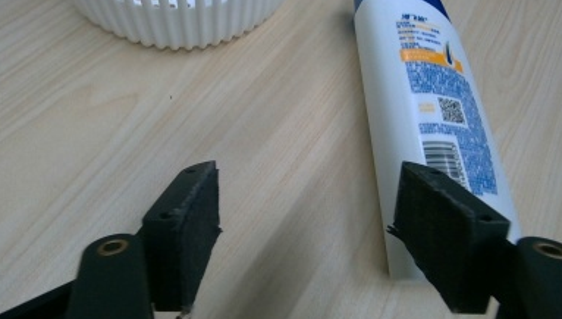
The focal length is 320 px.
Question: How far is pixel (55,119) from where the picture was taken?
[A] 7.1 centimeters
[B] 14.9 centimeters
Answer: B

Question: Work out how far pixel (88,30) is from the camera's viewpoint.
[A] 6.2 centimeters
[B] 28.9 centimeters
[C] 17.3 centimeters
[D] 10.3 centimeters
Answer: C

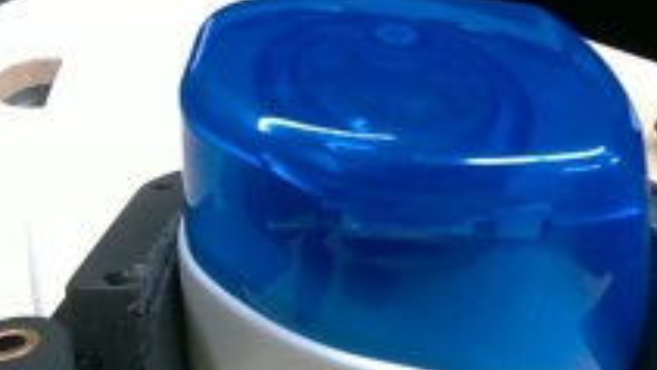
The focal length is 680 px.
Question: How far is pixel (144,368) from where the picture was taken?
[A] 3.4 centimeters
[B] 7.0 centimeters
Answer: B

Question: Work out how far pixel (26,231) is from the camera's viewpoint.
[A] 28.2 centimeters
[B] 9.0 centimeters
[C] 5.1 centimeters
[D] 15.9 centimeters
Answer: A

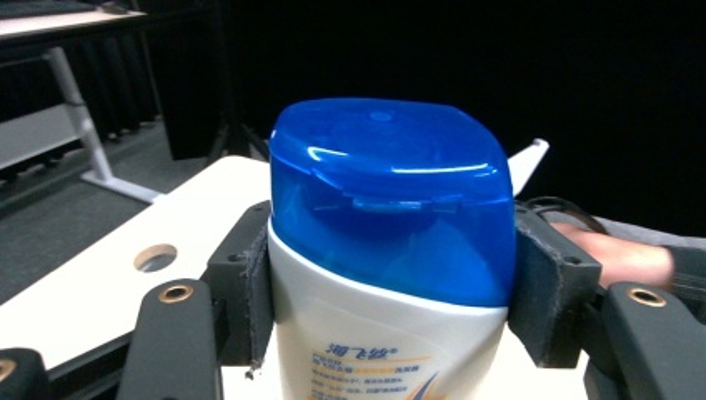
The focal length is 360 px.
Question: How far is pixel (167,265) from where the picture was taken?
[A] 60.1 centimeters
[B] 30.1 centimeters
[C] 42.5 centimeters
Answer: C

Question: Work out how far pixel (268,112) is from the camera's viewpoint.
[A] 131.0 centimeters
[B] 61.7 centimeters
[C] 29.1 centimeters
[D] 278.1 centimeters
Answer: A

